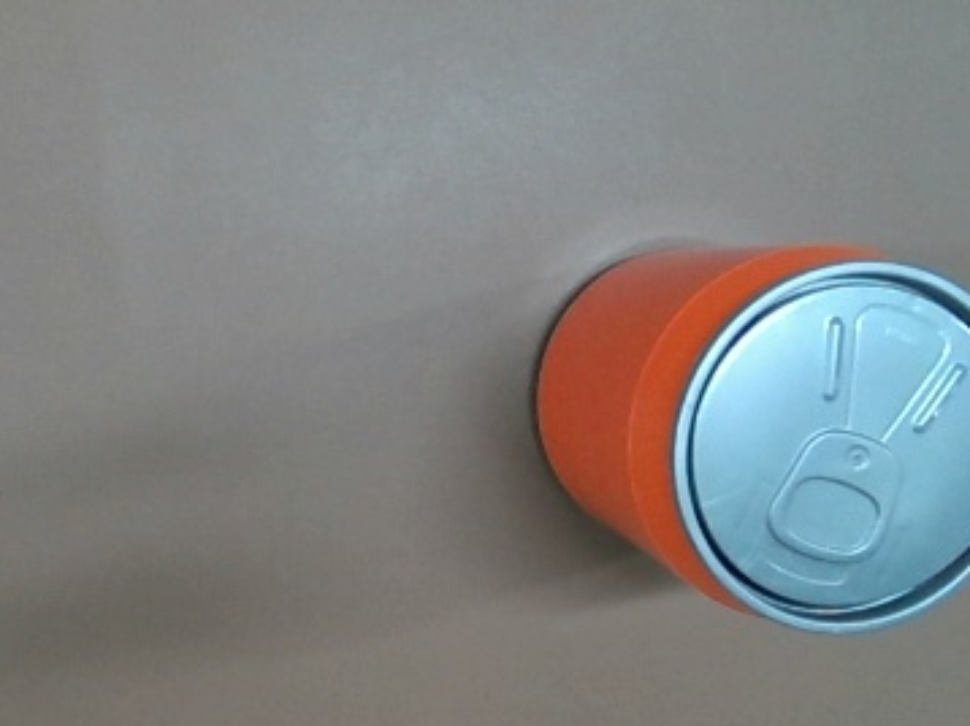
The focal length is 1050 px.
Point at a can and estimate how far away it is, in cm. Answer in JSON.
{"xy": [795, 418], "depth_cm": 45.2}
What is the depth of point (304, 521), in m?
0.654
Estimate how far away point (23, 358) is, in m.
0.629
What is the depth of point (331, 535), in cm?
65.6
